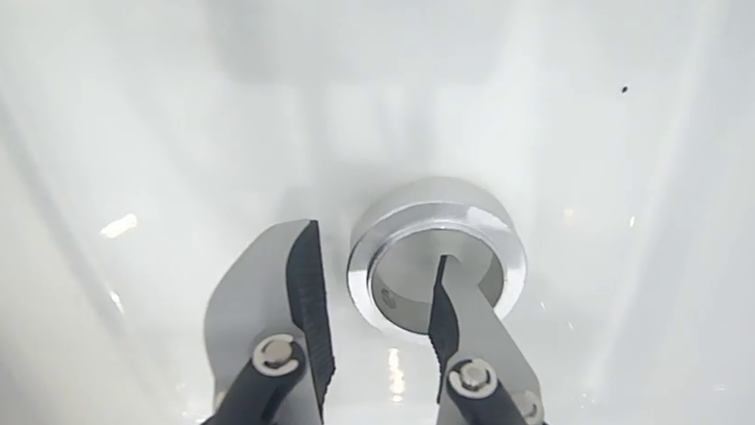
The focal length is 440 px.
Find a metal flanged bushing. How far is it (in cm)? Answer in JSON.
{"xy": [428, 221], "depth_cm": 11.7}
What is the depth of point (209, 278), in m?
0.14
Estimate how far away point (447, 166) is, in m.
0.12
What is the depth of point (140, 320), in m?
0.15
